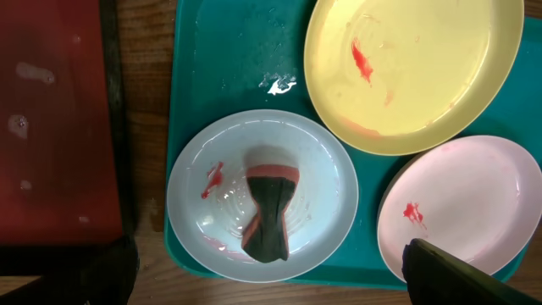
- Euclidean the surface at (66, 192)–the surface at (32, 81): 11 cm
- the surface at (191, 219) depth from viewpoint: 29 cm
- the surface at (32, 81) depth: 24 cm
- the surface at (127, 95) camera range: 25 cm
